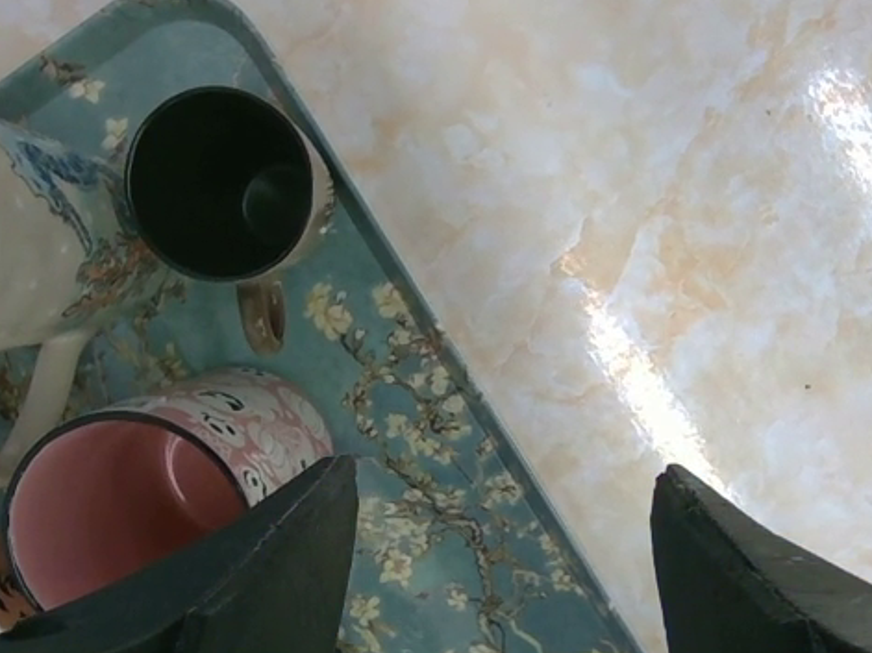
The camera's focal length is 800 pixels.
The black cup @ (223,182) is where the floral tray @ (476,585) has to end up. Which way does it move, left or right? Left.
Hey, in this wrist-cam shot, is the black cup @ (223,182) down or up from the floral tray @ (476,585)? Up.
